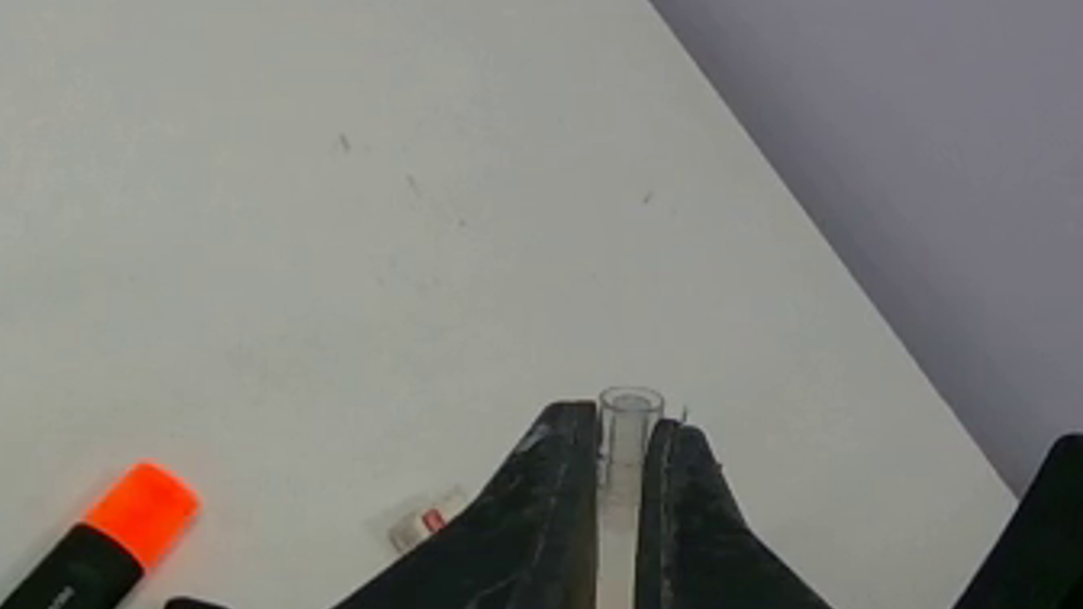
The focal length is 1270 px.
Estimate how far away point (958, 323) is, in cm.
78.5
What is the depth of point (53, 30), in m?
0.530
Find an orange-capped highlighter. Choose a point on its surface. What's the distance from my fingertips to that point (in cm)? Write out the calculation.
Where the fingertips would meet: at (622, 449), depth ≈ 14.9 cm
Orange-capped highlighter: at (140, 520), depth ≈ 41.4 cm
Forward = object depth − fingertip depth = 41.4 − 14.9 = 26.5 cm
Right of the fingertips ≈ -16.9 cm
Down from the fingertips ≈ 5.3 cm
Distance = √(forward² + right² + down²) = √(26.5² + (-16.9)² + 5.3²) = 31.9 cm
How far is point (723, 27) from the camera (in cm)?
84.1
